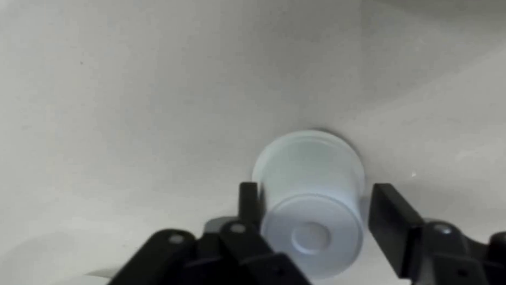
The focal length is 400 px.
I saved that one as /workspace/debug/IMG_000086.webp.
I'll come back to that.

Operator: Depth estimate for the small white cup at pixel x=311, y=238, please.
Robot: 13.9 centimetres
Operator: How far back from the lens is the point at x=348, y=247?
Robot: 13.9 centimetres
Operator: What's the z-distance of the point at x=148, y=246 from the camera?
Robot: 11.2 centimetres
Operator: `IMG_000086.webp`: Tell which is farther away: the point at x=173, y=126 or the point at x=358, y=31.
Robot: The point at x=173, y=126
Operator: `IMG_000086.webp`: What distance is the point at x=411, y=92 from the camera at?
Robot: 16.3 centimetres
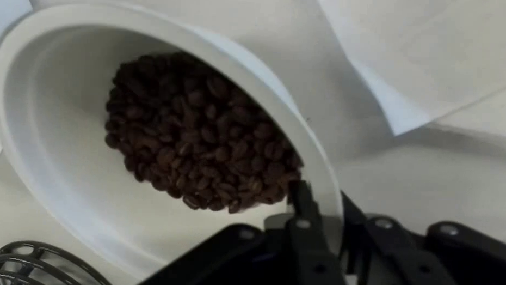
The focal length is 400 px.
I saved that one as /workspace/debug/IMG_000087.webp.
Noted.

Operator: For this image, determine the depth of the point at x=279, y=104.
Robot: 13.3 centimetres
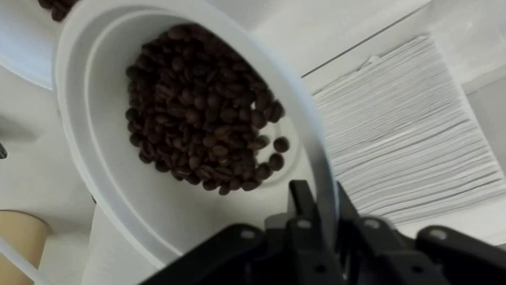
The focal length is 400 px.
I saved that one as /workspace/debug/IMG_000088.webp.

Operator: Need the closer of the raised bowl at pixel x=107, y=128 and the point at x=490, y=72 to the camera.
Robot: The raised bowl at pixel x=107, y=128
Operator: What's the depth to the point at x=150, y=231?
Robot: 22.7 centimetres
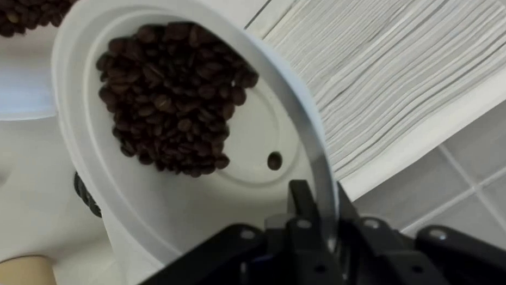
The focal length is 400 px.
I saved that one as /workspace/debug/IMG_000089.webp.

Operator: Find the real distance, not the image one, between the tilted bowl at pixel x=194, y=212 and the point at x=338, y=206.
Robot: 11.2 centimetres
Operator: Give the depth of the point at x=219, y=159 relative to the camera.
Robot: 22.2 centimetres
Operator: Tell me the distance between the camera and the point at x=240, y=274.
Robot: 11.0 centimetres
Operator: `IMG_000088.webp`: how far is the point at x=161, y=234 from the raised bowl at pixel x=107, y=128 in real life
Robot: 6.7 centimetres
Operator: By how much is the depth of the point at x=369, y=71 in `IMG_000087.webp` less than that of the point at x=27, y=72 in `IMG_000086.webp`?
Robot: 3.2 centimetres
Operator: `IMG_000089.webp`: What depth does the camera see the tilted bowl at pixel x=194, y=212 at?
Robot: 23.1 centimetres
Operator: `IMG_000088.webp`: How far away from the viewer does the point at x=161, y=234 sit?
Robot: 22.8 centimetres
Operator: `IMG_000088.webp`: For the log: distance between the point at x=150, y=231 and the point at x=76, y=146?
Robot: 6.3 centimetres
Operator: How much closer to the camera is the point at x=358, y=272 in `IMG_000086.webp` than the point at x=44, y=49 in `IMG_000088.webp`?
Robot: 10.7 centimetres
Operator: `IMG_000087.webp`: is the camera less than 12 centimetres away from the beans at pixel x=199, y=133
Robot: Nope
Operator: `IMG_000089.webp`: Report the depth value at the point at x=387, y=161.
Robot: 31.3 centimetres
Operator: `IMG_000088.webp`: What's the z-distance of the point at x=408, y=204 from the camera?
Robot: 27.9 centimetres
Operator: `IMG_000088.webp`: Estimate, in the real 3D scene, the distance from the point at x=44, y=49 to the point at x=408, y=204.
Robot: 28.8 centimetres
